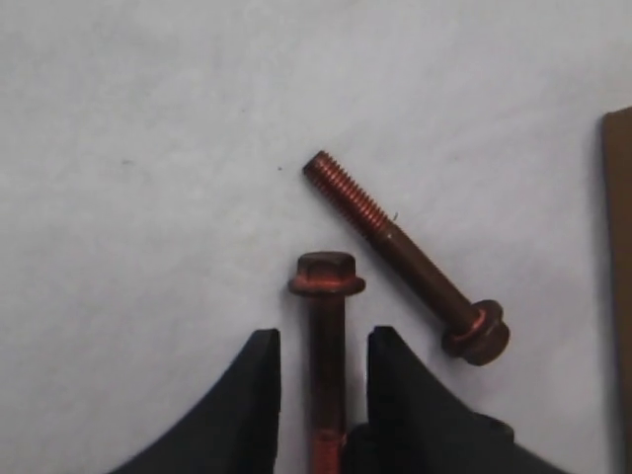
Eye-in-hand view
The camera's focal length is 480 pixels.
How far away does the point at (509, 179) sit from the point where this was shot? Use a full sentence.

From where the picture was taken, the point at (509, 179) is about 0.154 metres away.

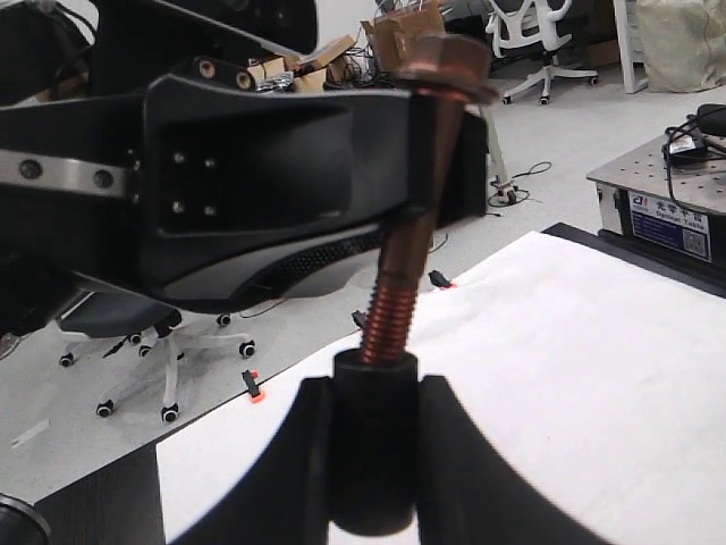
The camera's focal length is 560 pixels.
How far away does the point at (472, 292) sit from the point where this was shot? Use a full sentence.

From where the picture was taken, the point at (472, 292) is about 0.732 metres away.

